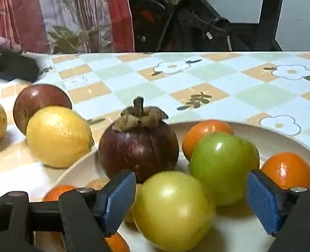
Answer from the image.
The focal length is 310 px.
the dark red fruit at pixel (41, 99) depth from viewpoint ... 0.30 metres
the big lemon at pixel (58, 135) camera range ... 0.26 metres
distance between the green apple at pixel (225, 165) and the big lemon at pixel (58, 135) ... 0.15 metres
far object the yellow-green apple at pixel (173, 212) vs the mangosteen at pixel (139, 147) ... The mangosteen
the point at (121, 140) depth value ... 0.21 metres
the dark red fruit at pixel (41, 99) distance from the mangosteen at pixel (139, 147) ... 0.15 metres
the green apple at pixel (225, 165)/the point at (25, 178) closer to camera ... The green apple at pixel (225, 165)
